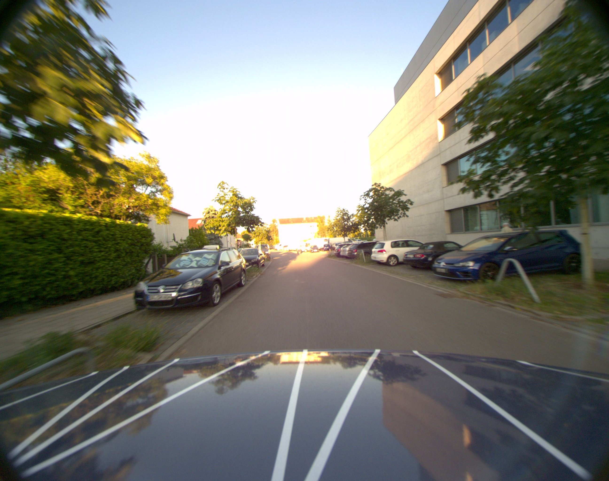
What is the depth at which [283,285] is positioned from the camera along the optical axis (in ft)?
28.4

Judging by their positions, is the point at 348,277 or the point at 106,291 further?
the point at 348,277

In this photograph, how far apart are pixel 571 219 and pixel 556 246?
3449 cm

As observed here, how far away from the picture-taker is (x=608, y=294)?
4.79 meters

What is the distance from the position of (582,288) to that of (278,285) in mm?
8615

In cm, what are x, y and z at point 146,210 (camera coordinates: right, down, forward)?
(-838, -171, 1126)

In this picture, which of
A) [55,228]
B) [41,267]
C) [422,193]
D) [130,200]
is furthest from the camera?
[422,193]

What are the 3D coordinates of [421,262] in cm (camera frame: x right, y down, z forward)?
(500, 86, 923)

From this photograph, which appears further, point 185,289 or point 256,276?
point 256,276

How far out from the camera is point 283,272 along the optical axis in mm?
12949

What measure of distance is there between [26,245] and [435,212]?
21.1 meters

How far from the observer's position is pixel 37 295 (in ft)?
17.3

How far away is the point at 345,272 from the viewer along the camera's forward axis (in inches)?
454

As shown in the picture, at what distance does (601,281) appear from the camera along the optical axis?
5.66 m

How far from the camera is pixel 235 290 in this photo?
26.2 ft

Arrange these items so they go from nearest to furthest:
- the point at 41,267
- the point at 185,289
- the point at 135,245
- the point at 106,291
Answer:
1. the point at 185,289
2. the point at 41,267
3. the point at 106,291
4. the point at 135,245

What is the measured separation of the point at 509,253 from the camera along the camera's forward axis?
6271 mm

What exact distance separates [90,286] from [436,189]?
20531mm

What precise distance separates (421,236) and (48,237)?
854 inches

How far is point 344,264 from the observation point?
16.3 metres

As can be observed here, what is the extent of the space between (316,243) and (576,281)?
40440 mm

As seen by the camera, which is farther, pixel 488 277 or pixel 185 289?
pixel 488 277

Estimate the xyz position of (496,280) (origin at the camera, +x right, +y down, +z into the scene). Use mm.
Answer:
(5405, 1076, 6069)
